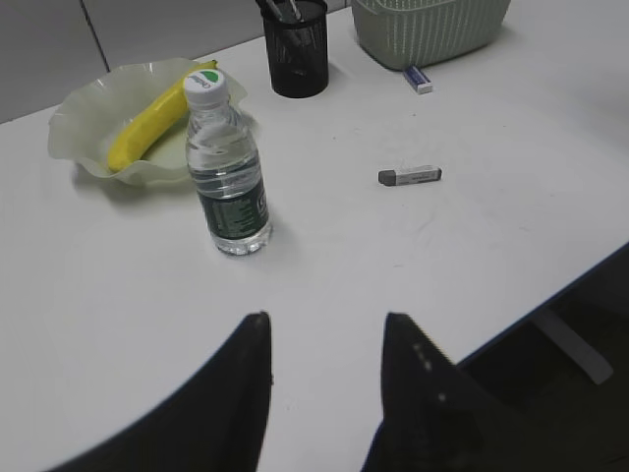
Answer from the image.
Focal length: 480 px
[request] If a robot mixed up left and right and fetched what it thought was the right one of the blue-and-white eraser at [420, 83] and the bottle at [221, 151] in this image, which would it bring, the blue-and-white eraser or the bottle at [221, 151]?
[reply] the bottle
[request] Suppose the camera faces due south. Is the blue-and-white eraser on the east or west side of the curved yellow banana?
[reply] west
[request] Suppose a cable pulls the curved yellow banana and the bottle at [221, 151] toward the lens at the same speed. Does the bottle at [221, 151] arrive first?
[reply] yes
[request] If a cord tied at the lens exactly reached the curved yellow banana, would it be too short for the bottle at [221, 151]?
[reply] no
